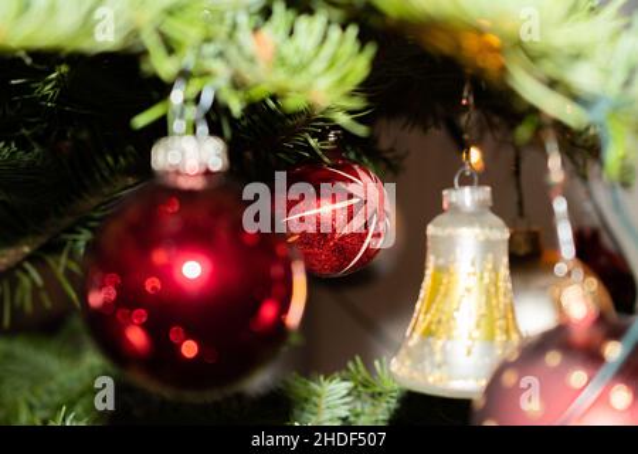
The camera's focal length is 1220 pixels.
What is the distance between the camera and the blurred ornament at 190,274 in centimetres? 32.0 cm
Is the fir branch at 345,396 nearer than 100 cm to the camera or not? Yes or no? Yes
As seen in the photo, which lies farther from the camera: the silver ornament cap at 189,155 or the glass bell ornament at 461,300? The glass bell ornament
Camera-wise, the hanging string at 465,134 or pixel 68,33, which is closer? Pixel 68,33
whether pixel 559,54 is farther from the viewer than pixel 143,94
Yes or no? No
